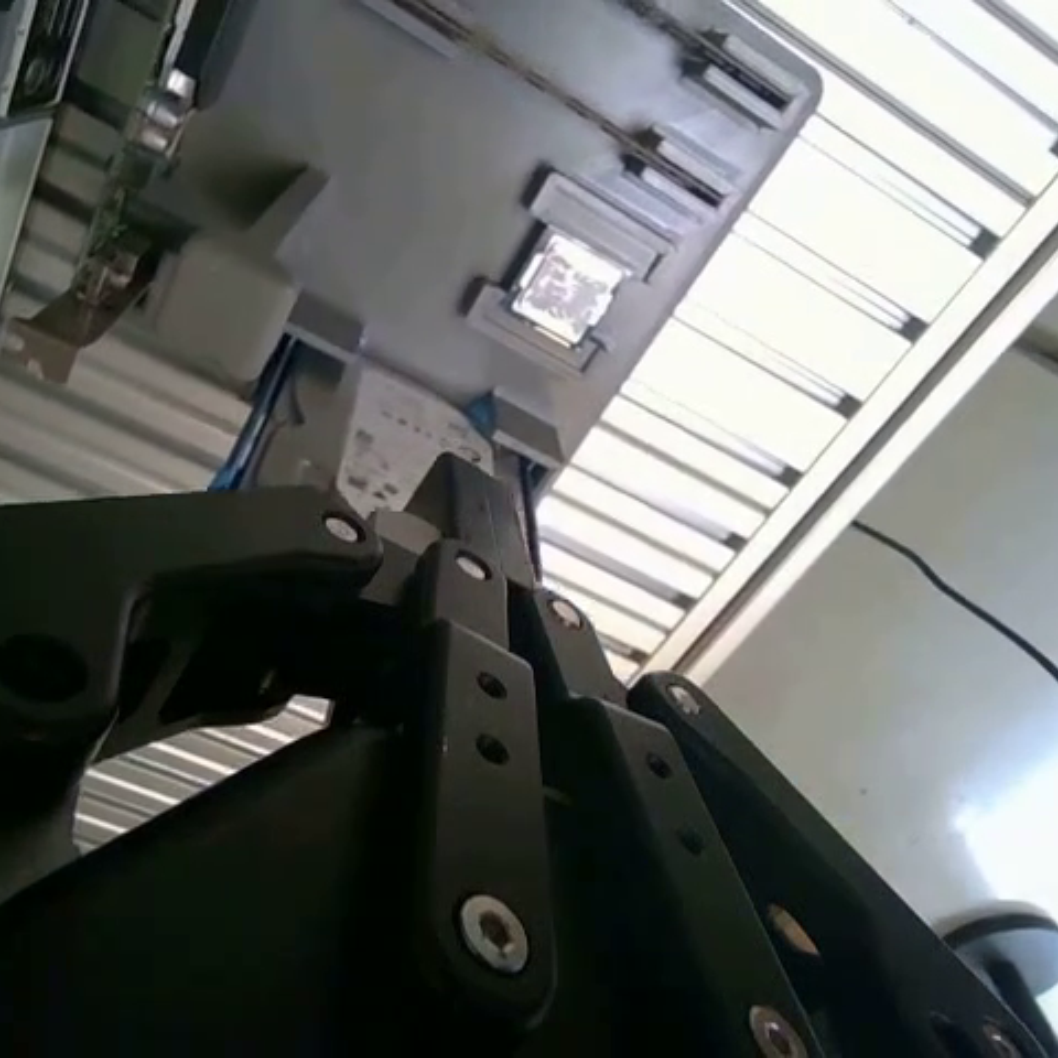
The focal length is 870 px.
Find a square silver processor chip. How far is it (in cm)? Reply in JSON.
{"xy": [565, 287], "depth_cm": 33.1}
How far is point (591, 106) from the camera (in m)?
0.308
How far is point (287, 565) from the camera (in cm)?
9.9
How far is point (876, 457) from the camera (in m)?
0.387
